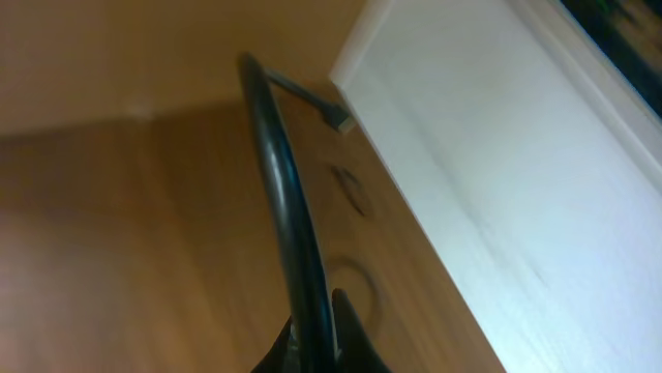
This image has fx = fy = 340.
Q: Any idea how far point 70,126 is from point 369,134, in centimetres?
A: 52.6 cm.
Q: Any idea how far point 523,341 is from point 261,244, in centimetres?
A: 48.7 cm.
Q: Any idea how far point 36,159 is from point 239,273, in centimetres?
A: 32.4 cm.
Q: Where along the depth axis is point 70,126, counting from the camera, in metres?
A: 0.497 m.
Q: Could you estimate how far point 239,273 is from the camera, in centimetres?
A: 51.0 cm.
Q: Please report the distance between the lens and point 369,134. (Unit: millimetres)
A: 727 mm.
